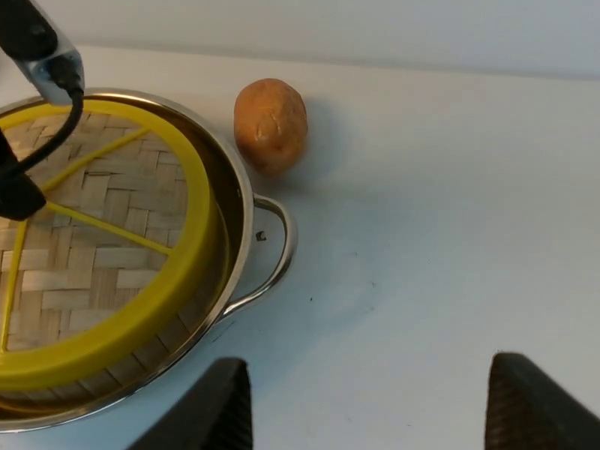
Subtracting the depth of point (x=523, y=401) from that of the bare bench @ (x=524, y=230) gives 44.0 centimetres.
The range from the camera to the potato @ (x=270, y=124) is 54.4 centimetres.
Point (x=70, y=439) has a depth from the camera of 48.1 centimetres.
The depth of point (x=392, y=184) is 57.3 centimetres.
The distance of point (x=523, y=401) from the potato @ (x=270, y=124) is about 46.4 centimetres.
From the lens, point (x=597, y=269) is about 51.1 centimetres away.
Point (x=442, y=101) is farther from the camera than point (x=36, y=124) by 10.0 centimetres.
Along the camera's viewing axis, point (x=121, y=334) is 41.9 centimetres out.
